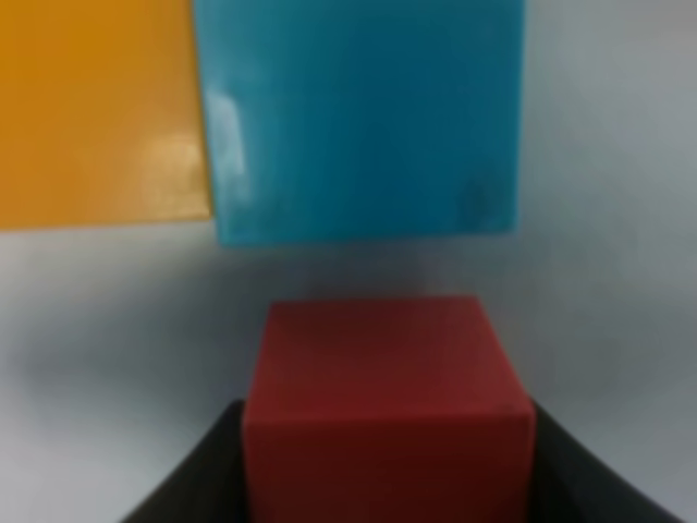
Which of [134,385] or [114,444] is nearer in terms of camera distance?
[114,444]

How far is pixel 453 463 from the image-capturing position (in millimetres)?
103

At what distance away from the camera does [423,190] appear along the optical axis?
9.5cm

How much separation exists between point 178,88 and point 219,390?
6.3 centimetres

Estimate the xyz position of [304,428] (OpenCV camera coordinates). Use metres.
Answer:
(-0.007, 0.025, 0.100)

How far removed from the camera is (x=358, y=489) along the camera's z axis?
0.104 m

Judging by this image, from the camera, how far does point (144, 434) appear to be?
10.4 cm

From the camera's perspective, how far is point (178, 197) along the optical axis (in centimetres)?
10.2

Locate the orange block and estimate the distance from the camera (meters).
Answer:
(99, 108), 0.099 meters

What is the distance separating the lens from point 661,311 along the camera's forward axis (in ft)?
0.436

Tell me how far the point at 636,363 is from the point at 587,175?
0.040 meters

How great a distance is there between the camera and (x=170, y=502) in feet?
0.331

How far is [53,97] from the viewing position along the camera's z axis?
0.098 metres

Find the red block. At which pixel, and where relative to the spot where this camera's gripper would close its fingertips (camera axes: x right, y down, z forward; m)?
(380, 380), offset (0.002, -0.011, -0.013)

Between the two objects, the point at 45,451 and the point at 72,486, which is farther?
the point at 45,451

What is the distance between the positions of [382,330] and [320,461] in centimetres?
2.7

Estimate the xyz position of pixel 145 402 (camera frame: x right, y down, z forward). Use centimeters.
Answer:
(-4.2, 2.8, 13.5)

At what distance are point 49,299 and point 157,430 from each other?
0.126ft

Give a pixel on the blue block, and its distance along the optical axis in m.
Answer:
(361, 119), 0.092 m
